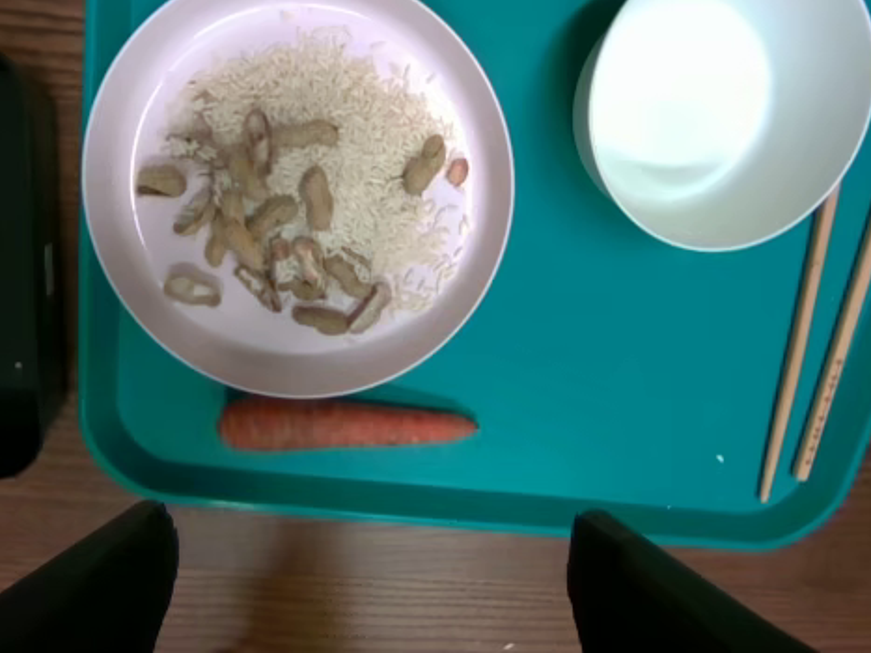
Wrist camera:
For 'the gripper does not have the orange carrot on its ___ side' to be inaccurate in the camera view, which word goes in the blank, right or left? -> Left.
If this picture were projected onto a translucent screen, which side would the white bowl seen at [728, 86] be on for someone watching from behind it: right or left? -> Left.
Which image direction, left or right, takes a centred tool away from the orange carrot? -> Right.
